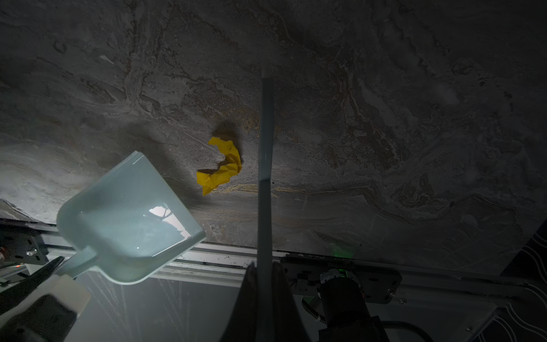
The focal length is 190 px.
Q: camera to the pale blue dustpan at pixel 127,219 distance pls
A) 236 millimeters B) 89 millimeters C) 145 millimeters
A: A
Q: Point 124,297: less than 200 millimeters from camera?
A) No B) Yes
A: A
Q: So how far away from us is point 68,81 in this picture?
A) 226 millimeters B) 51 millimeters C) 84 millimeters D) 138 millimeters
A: A
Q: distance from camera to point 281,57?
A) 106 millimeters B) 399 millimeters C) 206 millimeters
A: C
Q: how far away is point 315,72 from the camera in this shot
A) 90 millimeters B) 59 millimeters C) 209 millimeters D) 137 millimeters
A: C
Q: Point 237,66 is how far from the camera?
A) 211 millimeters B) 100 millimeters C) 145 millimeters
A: A
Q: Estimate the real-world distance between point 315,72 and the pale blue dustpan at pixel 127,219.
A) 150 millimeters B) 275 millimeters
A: B
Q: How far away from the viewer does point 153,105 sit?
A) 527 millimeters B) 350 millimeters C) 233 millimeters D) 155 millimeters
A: C
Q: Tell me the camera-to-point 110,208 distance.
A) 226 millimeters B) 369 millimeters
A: A
